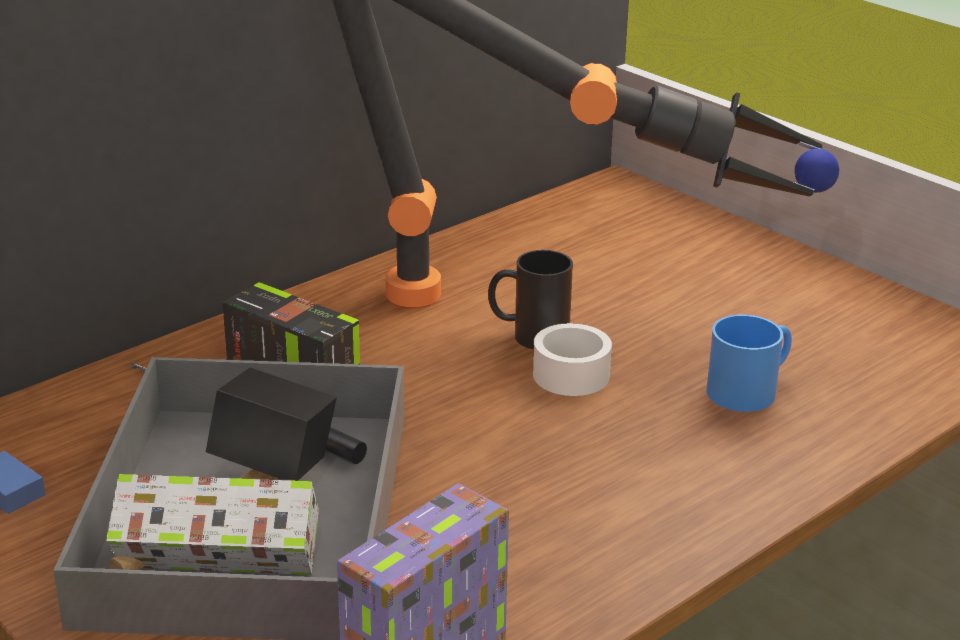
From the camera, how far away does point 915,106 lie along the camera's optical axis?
5.300 metres

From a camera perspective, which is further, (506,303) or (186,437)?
(506,303)

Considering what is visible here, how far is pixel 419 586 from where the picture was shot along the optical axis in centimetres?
126.0

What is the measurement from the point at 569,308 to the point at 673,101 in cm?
29.7

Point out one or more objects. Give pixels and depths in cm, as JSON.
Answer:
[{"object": "box", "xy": [287, 329], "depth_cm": 184.5}]

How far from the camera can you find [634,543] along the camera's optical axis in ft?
5.332

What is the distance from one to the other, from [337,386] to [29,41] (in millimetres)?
529

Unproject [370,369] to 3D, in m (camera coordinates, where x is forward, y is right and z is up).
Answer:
(1.793, -0.129, -0.058)

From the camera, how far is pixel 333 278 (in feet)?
7.038

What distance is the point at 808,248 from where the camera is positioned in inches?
88.40

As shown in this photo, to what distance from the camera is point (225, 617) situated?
147.6 centimetres

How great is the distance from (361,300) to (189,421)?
36.2cm

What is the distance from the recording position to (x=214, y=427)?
1.637 m

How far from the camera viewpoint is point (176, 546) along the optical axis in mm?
1520

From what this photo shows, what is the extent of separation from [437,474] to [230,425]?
0.250 metres

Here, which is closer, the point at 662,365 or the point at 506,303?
the point at 662,365

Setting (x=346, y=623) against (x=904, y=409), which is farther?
(x=904, y=409)

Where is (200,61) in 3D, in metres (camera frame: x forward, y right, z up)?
(1.889, -0.348, 0.321)
